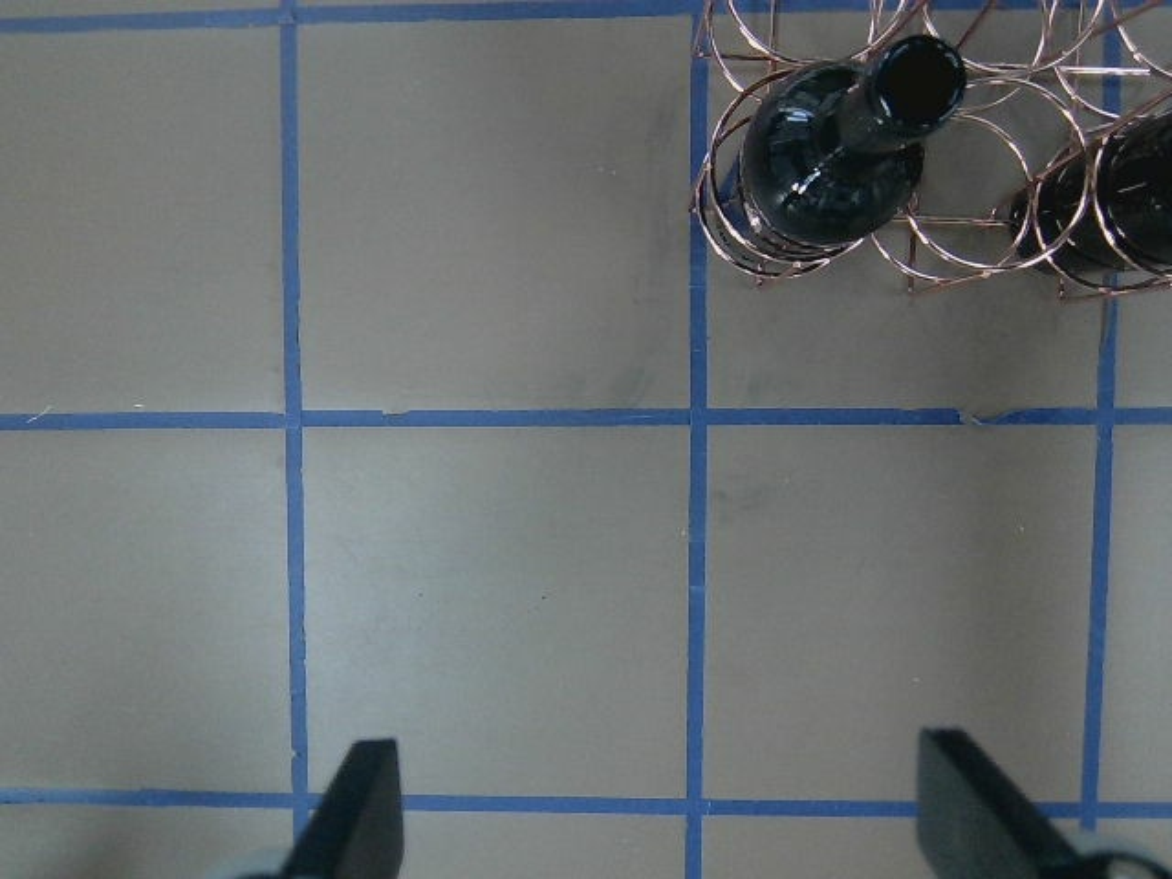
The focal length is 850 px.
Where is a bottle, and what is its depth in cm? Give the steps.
Location: (832, 151)
Edge pixels: (767, 94), (919, 174)
Span in the image = √((919 − 767)² + (174 − 94)²) = 172 px
True span ≈ 6.7 cm
Depth = focal length × true span ÷ span in the image = 850 × 6.7 ÷ 172 = 33.1 cm
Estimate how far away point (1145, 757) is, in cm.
50.6
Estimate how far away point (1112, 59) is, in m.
0.483
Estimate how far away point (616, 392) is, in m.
0.505
